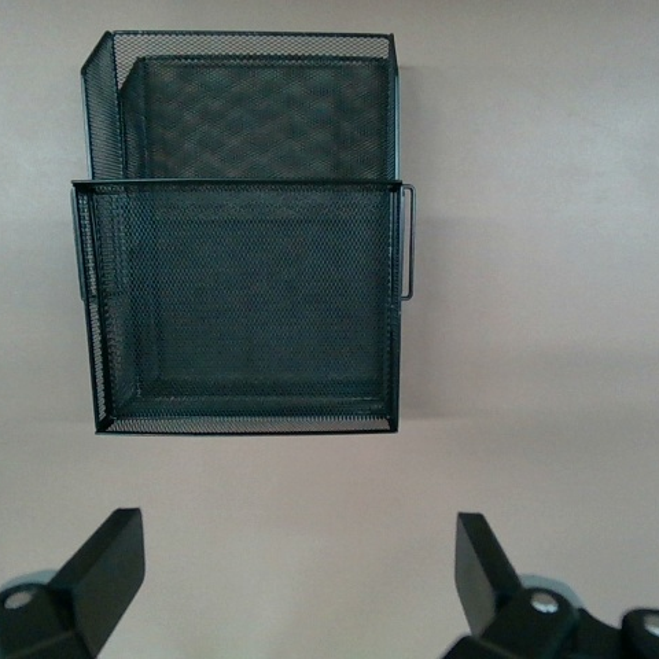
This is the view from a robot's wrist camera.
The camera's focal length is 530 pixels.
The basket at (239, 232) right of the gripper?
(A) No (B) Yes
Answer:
(A) No
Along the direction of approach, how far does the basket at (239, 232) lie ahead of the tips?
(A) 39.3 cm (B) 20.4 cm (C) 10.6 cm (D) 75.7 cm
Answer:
(A) 39.3 cm
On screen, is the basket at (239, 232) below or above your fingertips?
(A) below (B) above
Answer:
(B) above
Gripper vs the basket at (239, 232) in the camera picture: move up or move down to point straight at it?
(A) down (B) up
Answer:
(B) up
